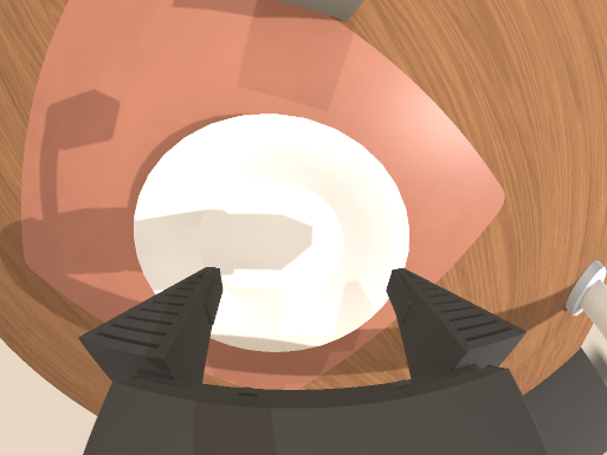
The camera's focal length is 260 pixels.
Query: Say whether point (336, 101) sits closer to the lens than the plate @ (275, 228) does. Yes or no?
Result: Yes.
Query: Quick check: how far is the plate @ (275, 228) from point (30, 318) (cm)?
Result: 38.1
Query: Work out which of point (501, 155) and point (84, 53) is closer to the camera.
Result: point (84, 53)
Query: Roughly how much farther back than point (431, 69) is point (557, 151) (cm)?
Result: 2.2
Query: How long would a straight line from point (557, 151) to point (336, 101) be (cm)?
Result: 19.1
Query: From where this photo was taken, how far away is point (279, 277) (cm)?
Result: 16.2
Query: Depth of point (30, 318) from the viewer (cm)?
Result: 19.6
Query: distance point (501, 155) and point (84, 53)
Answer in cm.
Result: 26.8
